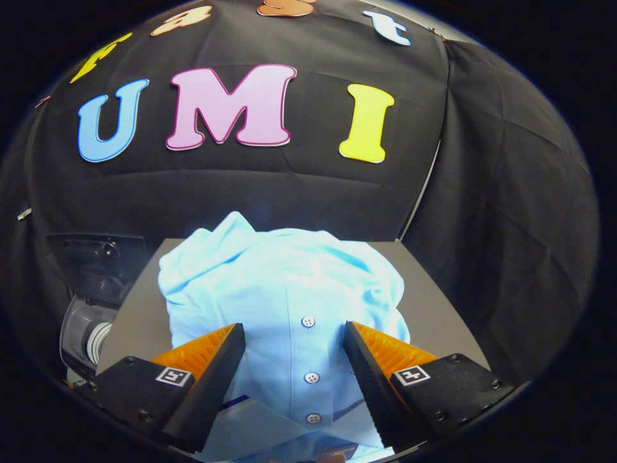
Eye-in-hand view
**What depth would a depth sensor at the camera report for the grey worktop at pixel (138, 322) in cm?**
~13.1 centimetres.

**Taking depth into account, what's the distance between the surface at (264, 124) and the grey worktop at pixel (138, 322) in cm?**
~55.4 centimetres.

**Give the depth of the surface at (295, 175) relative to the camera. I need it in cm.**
~57.7 centimetres.

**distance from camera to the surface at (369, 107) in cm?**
~49.8 centimetres.

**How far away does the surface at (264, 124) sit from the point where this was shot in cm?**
~48.3 centimetres.

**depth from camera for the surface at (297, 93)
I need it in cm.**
~45.1 centimetres.

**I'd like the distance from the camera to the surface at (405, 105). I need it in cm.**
~50.1 centimetres.

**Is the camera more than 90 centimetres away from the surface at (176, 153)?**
No.

